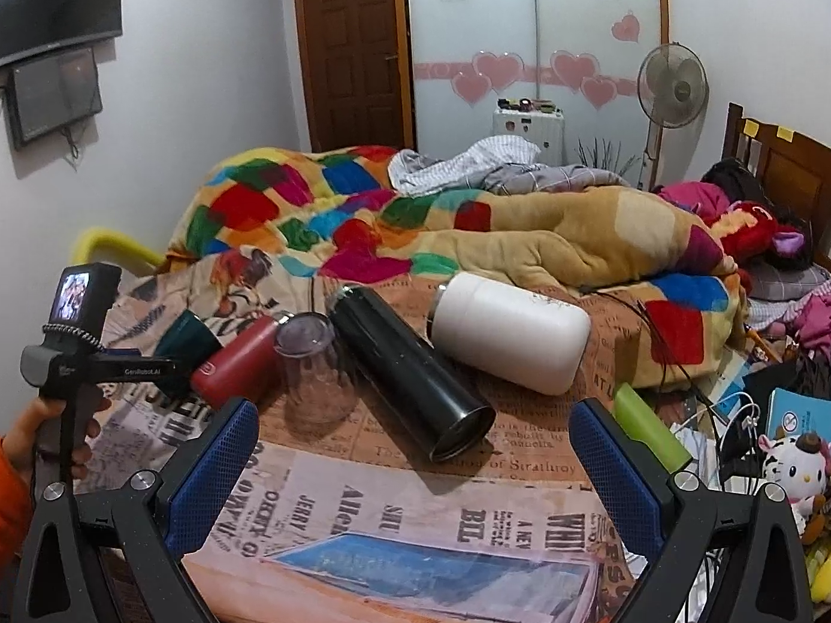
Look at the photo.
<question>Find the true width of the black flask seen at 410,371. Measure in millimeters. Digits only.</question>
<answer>58</answer>
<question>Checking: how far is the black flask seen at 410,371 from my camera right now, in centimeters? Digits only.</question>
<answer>28.7</answer>
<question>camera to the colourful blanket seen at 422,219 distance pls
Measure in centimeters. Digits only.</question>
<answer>80.6</answer>
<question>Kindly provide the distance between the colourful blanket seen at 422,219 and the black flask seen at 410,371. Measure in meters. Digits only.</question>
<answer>0.570</answer>
